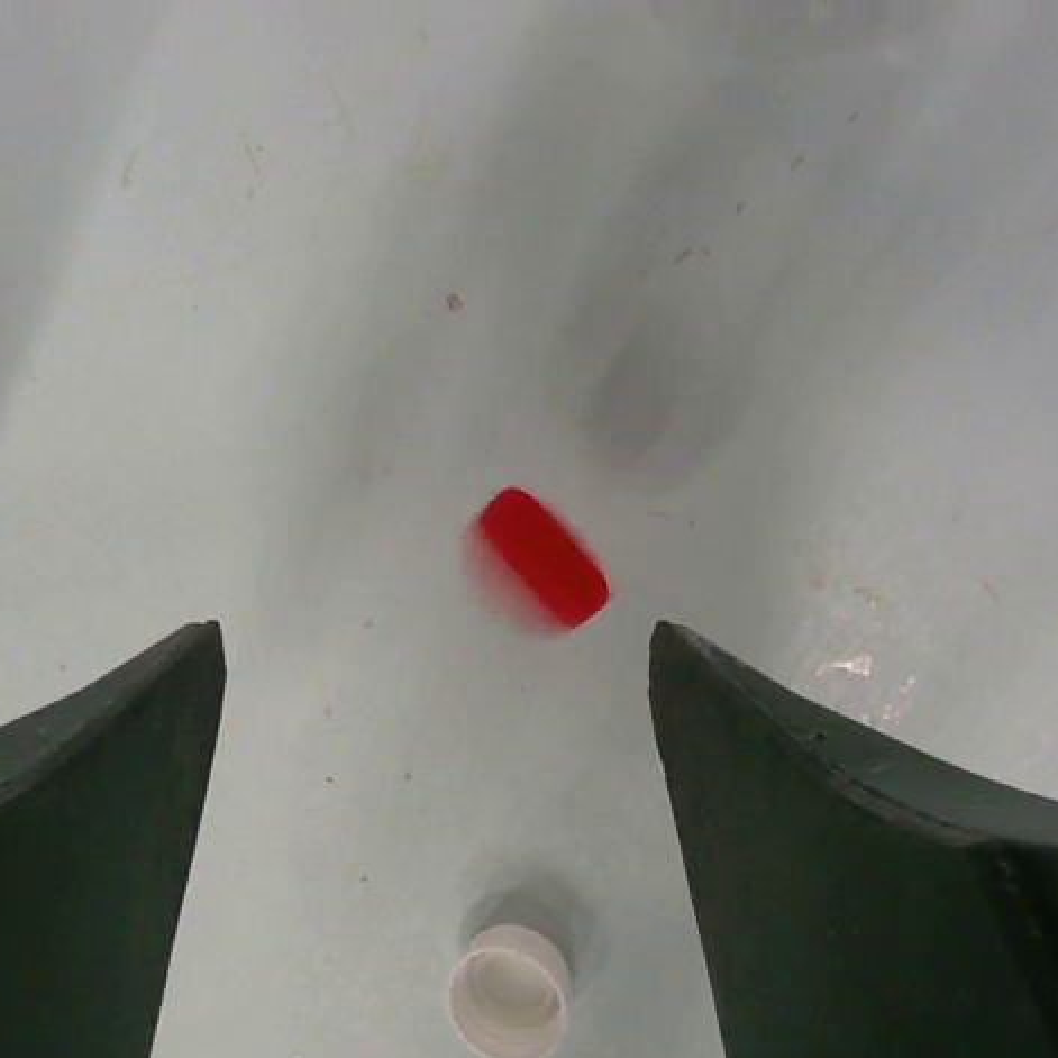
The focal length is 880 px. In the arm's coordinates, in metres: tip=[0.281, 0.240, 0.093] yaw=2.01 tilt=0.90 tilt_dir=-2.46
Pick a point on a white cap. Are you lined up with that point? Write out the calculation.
White cap: at (508, 993)
Going straight down, the gripper lands at: (529, 604)
Gap right in the picture ≈ -0.006 m
Gap up in the picture ≈ -0.103 m
Picture right, in the arm's axes = (cos(yaw), sin(yaw)) = (cos(2.01), sin(2.01)) = (-0.425, 0.905)
Picture up, in the arm's axes = (-sin(yaw), cos(yaw)) = (-0.905, -0.425)
Move = gap right * picture right + gap up * picture up = -0.006 * (-0.425, 0.905) + (-0.103) * (-0.905, -0.425) = (0.096, 0.038) m
Goal = tip + move = (0.281, 0.240) + (0.096, 0.038) = (0.377, 0.278) m
Distance to move = sqrt(0.096^2 + 0.038^2) = 0.103 m
Lined up (within 0.02 m)? 0.103 >= 0.02, so no
